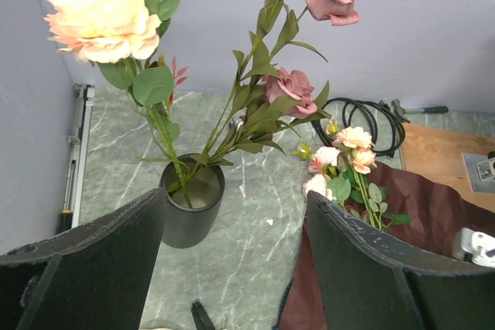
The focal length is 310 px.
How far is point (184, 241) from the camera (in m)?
0.458
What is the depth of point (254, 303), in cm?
51.3
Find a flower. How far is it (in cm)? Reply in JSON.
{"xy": [101, 23], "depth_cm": 19.5}
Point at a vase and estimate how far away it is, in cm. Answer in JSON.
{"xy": [189, 222], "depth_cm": 36.5}
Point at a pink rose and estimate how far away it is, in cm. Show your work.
Position in the image: (363, 162)
Edge pixels: (364, 149), (364, 174)
Span in pixels = 174 − 149 = 25 px
Physical span ≈ 4.9 cm
Depth = focal length × physical span / span in pixels = 310 × 4.9 / 25 = 60.8 cm
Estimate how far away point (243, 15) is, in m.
0.475
